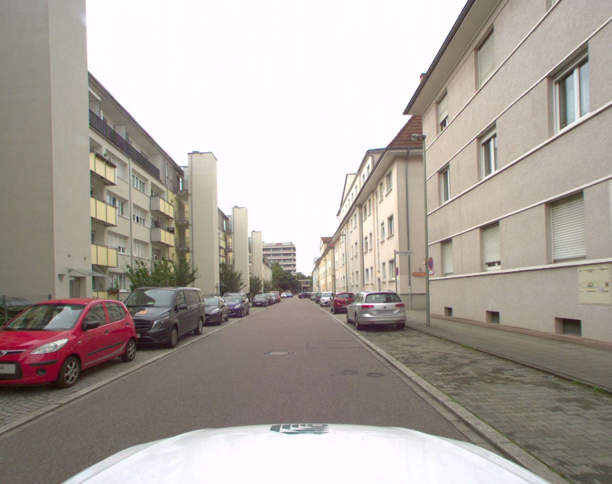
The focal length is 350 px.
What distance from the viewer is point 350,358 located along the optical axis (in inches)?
300

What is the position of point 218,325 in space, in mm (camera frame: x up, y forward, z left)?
(-4084, 17003, 4332)

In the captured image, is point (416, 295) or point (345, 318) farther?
point (416, 295)

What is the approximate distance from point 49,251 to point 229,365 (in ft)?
32.0

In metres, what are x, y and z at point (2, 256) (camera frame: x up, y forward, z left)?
(-0.54, 12.52, 11.04)

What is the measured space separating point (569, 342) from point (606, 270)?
1.79m

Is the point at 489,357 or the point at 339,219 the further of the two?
the point at 339,219

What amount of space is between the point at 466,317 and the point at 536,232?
4.74 meters

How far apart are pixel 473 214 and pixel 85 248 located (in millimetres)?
15159

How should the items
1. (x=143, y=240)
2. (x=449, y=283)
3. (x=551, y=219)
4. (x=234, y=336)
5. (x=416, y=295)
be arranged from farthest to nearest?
(x=143, y=240)
(x=416, y=295)
(x=449, y=283)
(x=234, y=336)
(x=551, y=219)

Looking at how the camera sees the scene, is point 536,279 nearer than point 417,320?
Yes

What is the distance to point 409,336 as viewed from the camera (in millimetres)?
10621

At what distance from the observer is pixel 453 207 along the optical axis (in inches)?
569

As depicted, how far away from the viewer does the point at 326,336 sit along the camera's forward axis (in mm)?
11185

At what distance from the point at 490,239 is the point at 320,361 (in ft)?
25.6

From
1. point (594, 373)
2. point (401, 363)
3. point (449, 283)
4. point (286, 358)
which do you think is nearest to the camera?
point (594, 373)

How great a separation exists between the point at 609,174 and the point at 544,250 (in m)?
2.31

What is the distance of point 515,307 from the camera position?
1021 centimetres

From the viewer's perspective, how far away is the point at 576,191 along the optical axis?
834 centimetres

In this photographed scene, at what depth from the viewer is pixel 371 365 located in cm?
679

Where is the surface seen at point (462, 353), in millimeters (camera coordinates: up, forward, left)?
(-2466, 7756, -3485)

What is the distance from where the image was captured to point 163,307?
10555mm

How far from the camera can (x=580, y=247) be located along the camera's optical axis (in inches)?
322
